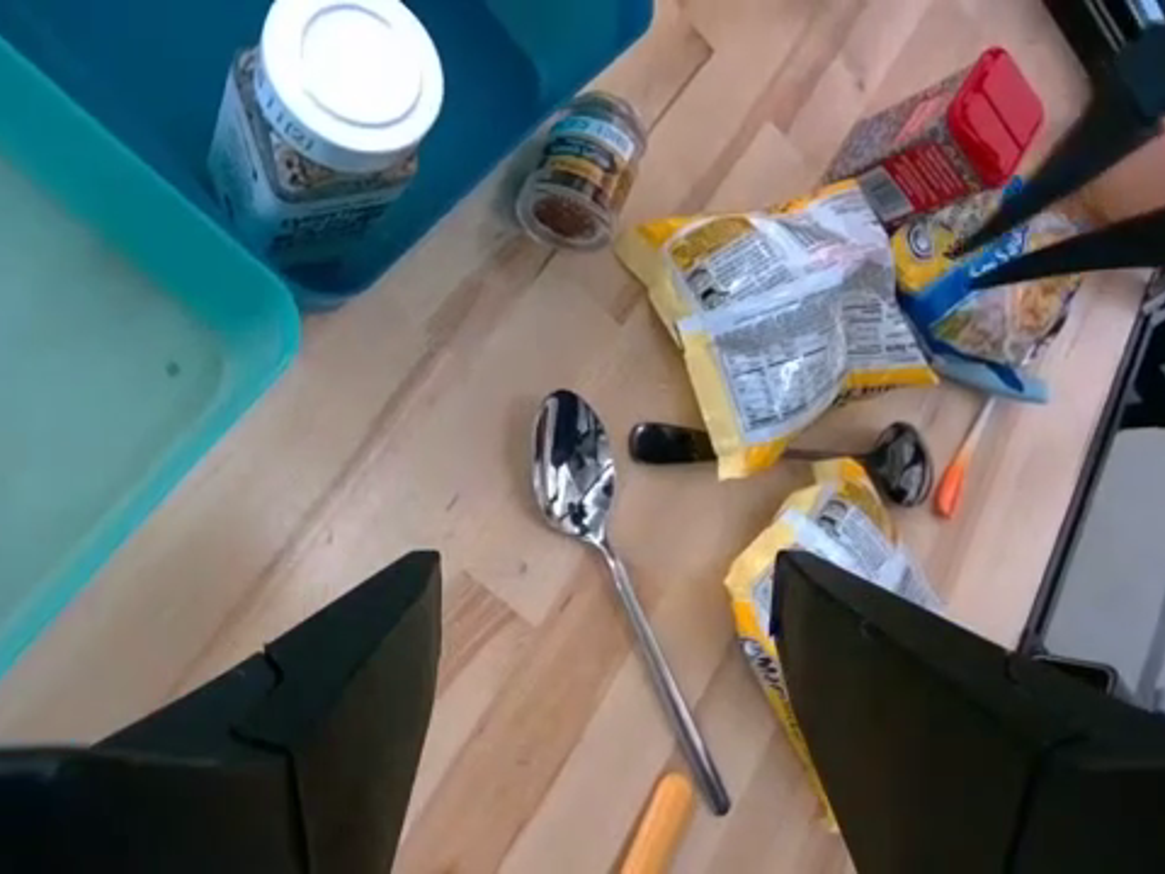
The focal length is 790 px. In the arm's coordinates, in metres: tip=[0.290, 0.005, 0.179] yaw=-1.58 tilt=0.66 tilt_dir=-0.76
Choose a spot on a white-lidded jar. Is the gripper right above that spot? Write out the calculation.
White-lidded jar: at (331, 122)
Spot straight below the gripper: (318, 552)
Error right in the picture ≈ -0.024 m
Error up in the picture ≈ 0.104 m
Picture right, in the arm's axes = (cos(yaw), sin(yaw)) = (cos(-1.58), sin(-1.58)) = (-0.009, -1.000)
Picture up, in the arm's axes = (-sin(yaw), cos(yaw)) = (1.000, -0.009)
Move = error right × picture right + error up × picture up = -0.024 × (-0.009, -1.000) + 0.104 × (1.000, -0.009) = (0.104, 0.023) m
Goal = tip + move = (0.290, 0.005) + (0.104, 0.023) = (0.394, 0.028) m
Length of the move = √(0.104² + 0.023²) = 0.107 m
Lined up (within 0.02 m)? 0.107 ≥ 0.02, so no
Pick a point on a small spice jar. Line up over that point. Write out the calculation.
Small spice jar: at (581, 166)
Spot straight below the gripper: (318, 552)
Error right in the picture ≈ 0.088 m
Error up in the picture ≈ 0.149 m
Picture right, in the arm's axes = (cos(yaw), sin(yaw)) = (cos(-1.58), sin(-1.58)) = (-0.009, -1.000)
Picture up, in the arm's axes = (-sin(yaw), cos(yaw)) = (1.000, -0.009)
Move = error right × picture right + error up × picture up = 0.088 × (-0.009, -1.000) + 0.149 × (1.000, -0.009) = (0.148, -0.089) m
Goal = tip + move = (0.290, 0.005) + (0.148, -0.089) = (0.438, -0.084) m
Length of the move = √(0.148² + (-0.089)²) = 0.173 m
Lined up before the move (within 0.02 m)? 0.173 ≥ 0.02, so no
